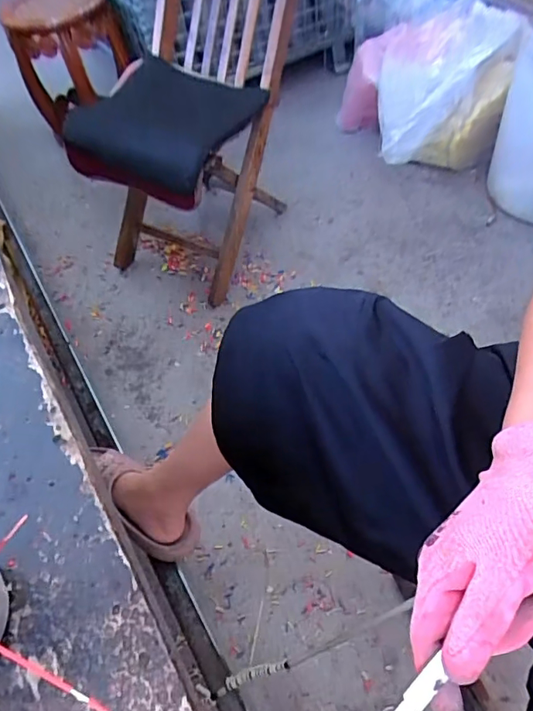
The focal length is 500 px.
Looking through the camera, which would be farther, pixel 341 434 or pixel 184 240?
pixel 184 240

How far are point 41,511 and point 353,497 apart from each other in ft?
1.006

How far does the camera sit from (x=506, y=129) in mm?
1220

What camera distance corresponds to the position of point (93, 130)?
1.021m

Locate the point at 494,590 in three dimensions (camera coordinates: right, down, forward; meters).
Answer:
(0.115, 0.118, 0.242)

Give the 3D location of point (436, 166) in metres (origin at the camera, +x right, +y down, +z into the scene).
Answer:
(0.471, -0.519, 1.398)

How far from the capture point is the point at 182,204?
1074 millimetres

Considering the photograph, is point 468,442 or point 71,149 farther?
point 71,149

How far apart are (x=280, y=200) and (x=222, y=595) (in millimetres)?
962

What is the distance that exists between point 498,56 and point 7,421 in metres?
1.413

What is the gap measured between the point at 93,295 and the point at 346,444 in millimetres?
953

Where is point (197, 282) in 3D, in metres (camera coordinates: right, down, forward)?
(-0.173, -0.184, 1.288)

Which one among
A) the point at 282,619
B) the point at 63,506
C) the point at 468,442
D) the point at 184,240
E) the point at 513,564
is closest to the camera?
the point at 513,564

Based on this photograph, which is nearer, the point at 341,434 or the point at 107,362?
the point at 341,434

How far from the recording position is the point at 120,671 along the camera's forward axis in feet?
1.010

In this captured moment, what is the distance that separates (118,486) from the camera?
0.730 metres

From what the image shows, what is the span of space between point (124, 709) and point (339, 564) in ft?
1.993

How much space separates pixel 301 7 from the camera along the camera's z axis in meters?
1.408

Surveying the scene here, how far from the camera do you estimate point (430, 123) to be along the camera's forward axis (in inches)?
51.65

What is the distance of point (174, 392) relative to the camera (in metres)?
1.088

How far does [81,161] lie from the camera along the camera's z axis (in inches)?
44.69

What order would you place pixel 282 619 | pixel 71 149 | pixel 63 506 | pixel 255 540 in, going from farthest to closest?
pixel 71 149
pixel 255 540
pixel 282 619
pixel 63 506

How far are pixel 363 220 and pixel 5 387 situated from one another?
107.5 cm
